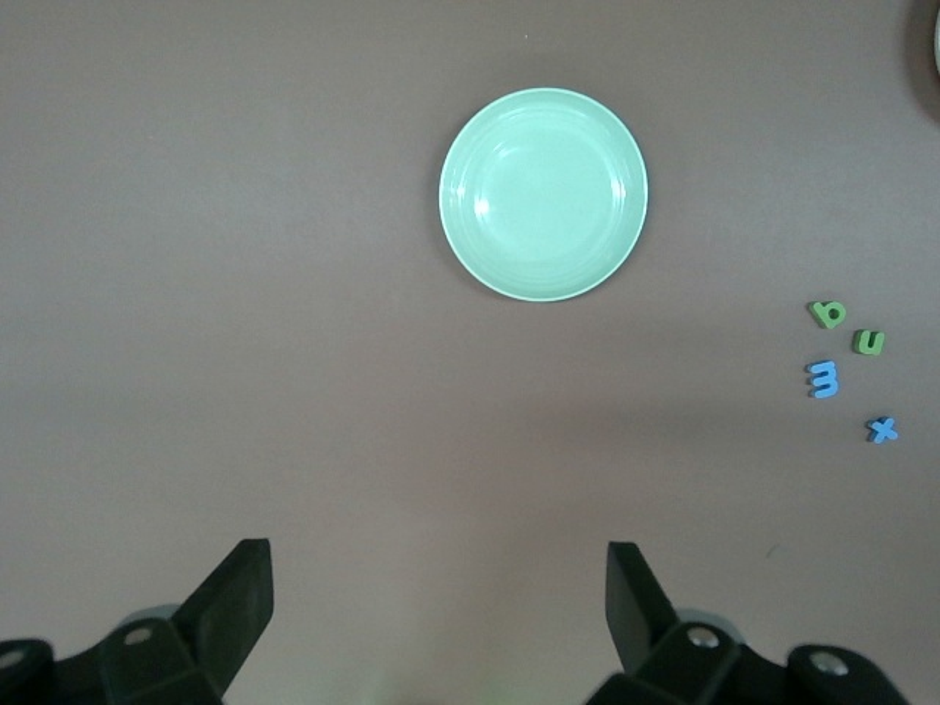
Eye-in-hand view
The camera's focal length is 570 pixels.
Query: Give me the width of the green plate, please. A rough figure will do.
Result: 200 mm
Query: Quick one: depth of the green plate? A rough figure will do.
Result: 566 mm
